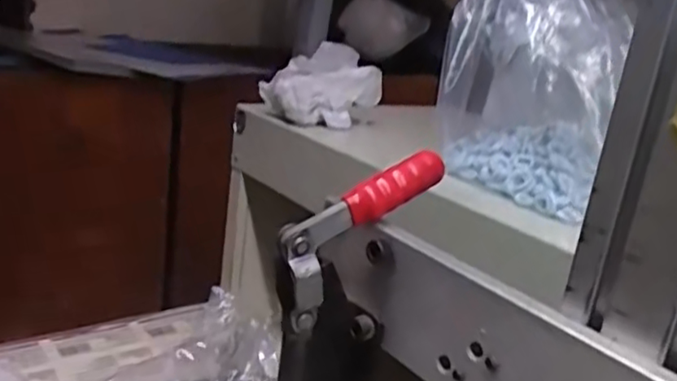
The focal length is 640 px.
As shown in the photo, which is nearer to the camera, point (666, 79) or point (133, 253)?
point (666, 79)

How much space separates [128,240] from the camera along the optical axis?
0.592 meters

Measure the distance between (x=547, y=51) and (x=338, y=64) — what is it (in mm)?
188

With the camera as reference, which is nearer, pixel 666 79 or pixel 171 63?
pixel 666 79

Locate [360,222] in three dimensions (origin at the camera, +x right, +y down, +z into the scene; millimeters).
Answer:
(11, 16, 319)

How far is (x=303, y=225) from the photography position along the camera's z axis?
301 mm

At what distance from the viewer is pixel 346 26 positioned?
77.94 inches

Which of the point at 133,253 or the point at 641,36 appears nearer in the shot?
the point at 641,36

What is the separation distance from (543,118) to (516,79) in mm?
50

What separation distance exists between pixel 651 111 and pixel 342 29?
1.802m

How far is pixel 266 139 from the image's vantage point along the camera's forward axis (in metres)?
0.592

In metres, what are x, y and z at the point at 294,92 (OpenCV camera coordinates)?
(-0.037, -0.082, 0.533)

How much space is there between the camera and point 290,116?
54.5 centimetres

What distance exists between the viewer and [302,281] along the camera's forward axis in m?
0.300

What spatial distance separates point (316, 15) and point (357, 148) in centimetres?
13.2

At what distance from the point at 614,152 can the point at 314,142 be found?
370 mm

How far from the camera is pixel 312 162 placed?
61.6 cm

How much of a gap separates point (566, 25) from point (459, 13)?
0.074 m

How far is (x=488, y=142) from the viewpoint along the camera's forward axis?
49.2cm

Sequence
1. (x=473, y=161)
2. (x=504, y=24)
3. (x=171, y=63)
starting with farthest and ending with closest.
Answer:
1. (x=171, y=63)
2. (x=473, y=161)
3. (x=504, y=24)

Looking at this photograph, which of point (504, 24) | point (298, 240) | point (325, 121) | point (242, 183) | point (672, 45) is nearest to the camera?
point (672, 45)

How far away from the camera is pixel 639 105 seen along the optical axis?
22.0cm

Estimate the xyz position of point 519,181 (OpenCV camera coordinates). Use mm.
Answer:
(121, -6, 429)
